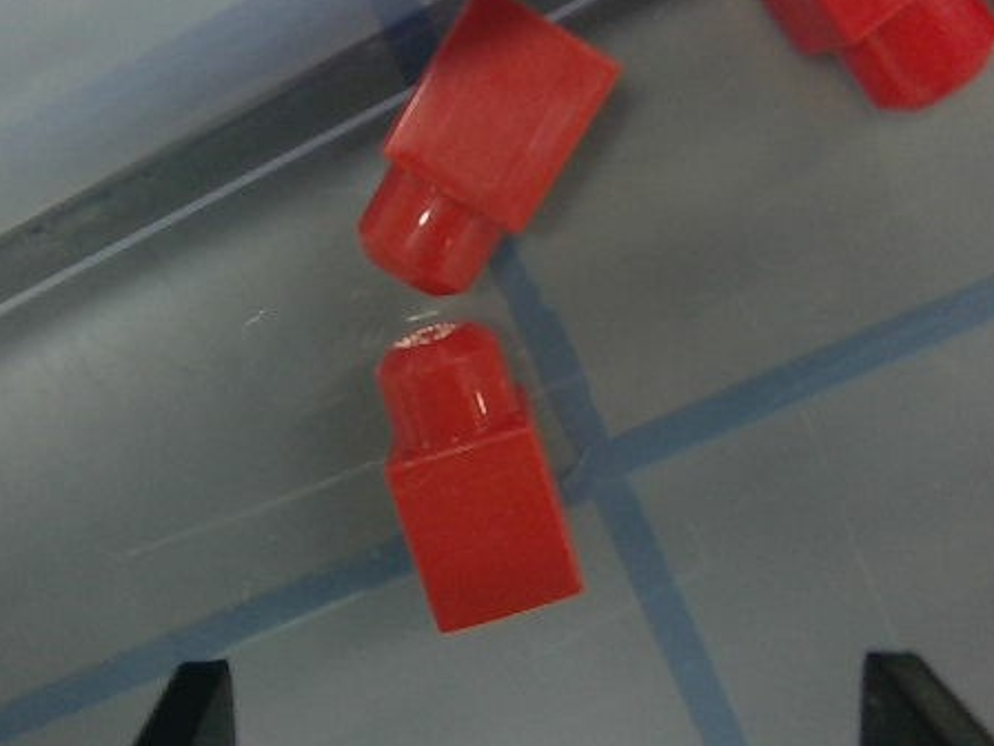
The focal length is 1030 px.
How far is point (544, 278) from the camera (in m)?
0.232
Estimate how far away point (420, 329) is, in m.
0.234
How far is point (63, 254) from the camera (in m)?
0.233
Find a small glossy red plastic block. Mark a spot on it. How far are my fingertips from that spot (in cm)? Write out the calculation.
Where the fingertips would meet: at (540, 677), depth ≈ 16.0 cm
Small glossy red plastic block: at (478, 496), depth ≈ 20.1 cm
Ahead = object depth - fingertip depth = 20.1 - 16.0 = 4.1 cm
Right of the fingertips ≈ -0.9 cm
Down from the fingertips ≈ -2.1 cm
Total distance = √(ahead² + right² + down²) = √(4.1² + (-0.9)² + (-2.1)²) = 4.7 cm
